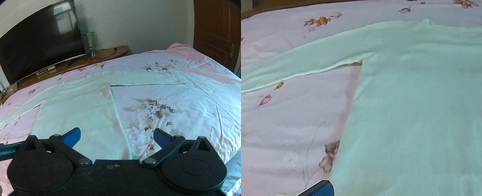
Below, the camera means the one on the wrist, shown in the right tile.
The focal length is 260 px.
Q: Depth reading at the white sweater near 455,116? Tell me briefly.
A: The camera sees the white sweater near 455,116 at a depth of 34.2 centimetres.
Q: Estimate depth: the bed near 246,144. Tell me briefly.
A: The camera is separated from the bed near 246,144 by 37.8 centimetres.
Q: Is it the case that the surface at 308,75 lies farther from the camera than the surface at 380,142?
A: Yes.
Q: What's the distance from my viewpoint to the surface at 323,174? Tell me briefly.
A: Looking through the camera, the surface at 323,174 is about 31.5 centimetres away.
